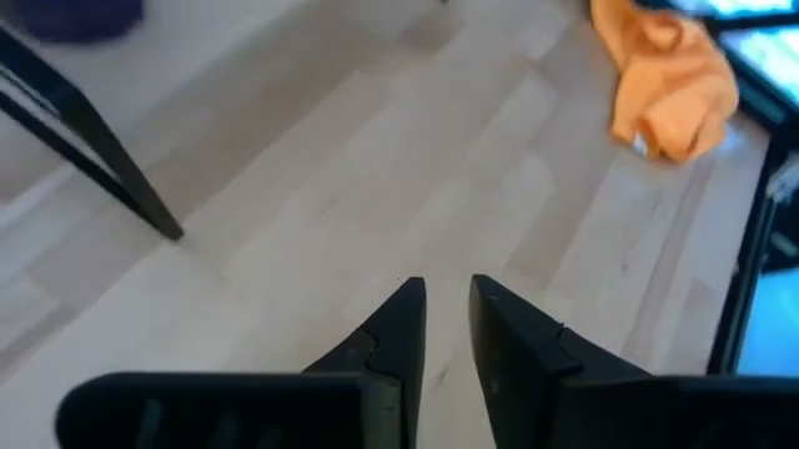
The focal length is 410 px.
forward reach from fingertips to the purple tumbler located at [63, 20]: 11 cm
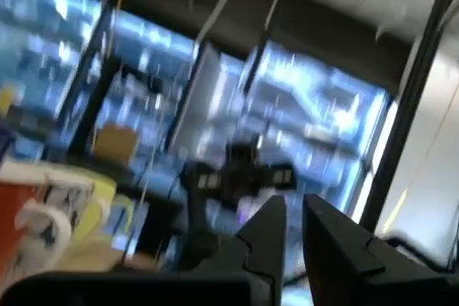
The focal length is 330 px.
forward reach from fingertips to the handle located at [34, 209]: 13 cm
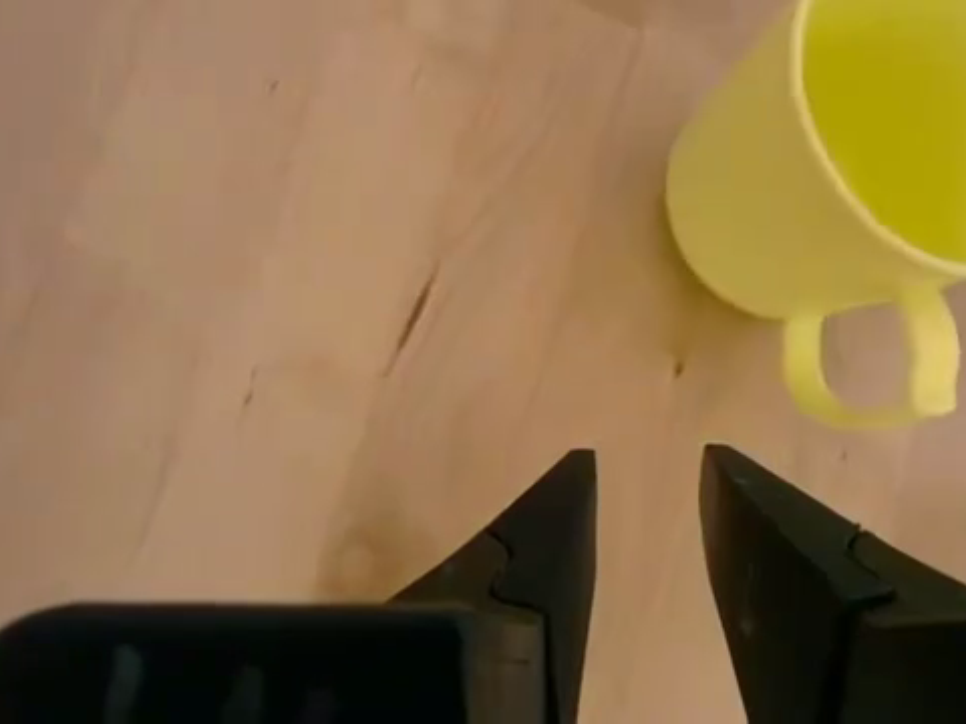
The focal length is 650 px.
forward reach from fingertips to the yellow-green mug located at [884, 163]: 12 cm
